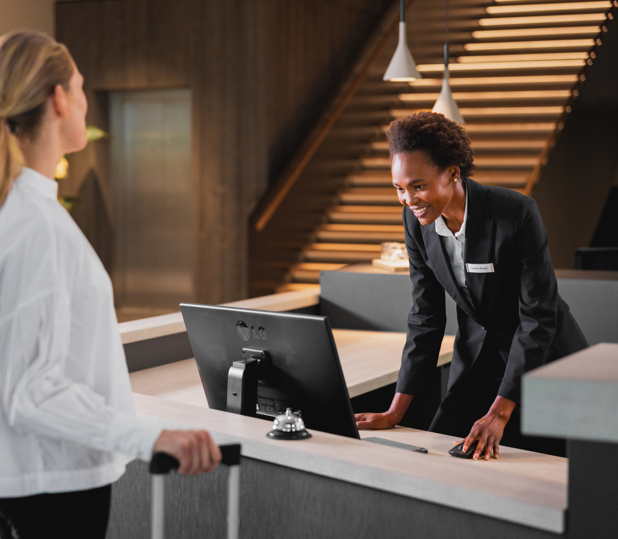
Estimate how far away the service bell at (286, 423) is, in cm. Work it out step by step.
Edges: (266, 434), (311, 434)
Actual size ≈ 9.1 cm
Size in pixels = 311 − 266 = 45 px
Focal length ≈ 790 px
Distance = focal length × actual size / size in pixels = 790 × 9.1 / 45 = 159.8 cm
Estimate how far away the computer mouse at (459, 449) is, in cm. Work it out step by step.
Edges: (448, 451), (474, 451)
Actual size ≈ 6.6 cm
Size in pixels = 474 − 448 = 26 px
Distance = focal length × actual size / size in pixels = 790 × 6.6 / 26 = 200.5 cm
